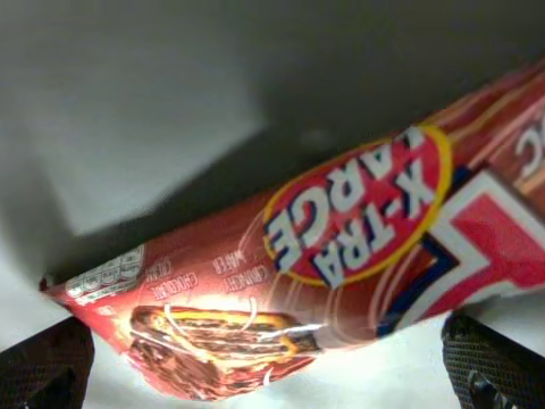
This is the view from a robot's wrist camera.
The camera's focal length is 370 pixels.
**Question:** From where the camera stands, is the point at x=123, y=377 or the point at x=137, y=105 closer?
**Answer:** the point at x=137, y=105

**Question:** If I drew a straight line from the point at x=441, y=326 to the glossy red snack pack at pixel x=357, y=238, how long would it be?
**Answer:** 0.049 m

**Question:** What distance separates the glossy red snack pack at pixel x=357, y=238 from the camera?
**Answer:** 0.067 m

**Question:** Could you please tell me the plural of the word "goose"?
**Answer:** Geese.

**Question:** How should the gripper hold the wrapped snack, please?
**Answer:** Gently, to avoid crushing it.

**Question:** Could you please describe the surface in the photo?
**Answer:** A plain, smooth, greyish-white surface.

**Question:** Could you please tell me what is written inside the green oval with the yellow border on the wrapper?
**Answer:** The oval is actually red rather than green, and it reads "X-TRA LARGE".

